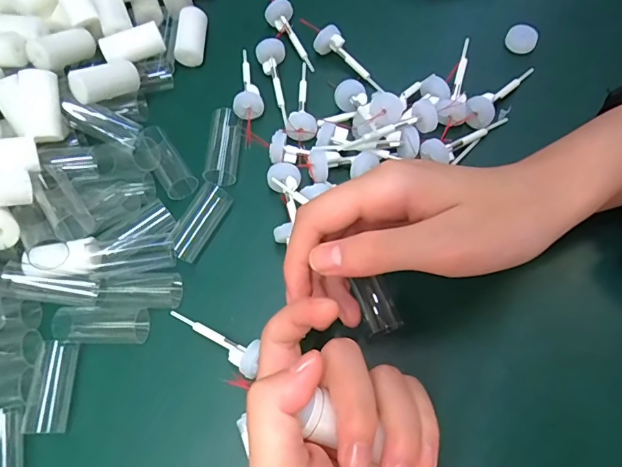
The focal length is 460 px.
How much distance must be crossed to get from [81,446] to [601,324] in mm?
298

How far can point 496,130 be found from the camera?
31.2 centimetres

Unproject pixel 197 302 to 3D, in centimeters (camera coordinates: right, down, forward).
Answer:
(-6.9, 4.2, 27.6)

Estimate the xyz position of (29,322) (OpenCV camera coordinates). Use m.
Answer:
(-0.165, 0.052, 0.267)

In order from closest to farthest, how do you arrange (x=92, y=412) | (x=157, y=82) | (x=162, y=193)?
1. (x=92, y=412)
2. (x=162, y=193)
3. (x=157, y=82)

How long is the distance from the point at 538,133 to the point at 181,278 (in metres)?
0.257

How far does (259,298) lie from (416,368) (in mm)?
101

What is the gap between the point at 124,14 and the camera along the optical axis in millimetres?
334

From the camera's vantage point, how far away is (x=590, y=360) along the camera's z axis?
0.251 meters

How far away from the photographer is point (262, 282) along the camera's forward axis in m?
0.280

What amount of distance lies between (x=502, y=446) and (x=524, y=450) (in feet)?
0.038

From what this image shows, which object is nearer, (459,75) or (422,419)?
(422,419)

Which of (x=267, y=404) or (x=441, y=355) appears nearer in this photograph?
(x=267, y=404)

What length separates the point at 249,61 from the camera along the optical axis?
0.340 metres

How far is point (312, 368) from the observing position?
0.169 metres

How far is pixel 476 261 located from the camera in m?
0.189

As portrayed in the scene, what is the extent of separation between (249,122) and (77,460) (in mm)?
231

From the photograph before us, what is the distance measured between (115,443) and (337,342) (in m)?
0.153

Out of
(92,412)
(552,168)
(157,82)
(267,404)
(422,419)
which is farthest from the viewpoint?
(157,82)

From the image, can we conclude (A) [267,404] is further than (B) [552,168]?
No

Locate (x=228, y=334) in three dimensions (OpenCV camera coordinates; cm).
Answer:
(-4.9, 5.9, 26.8)

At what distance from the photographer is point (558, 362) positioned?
254 millimetres

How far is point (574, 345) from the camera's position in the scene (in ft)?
0.839
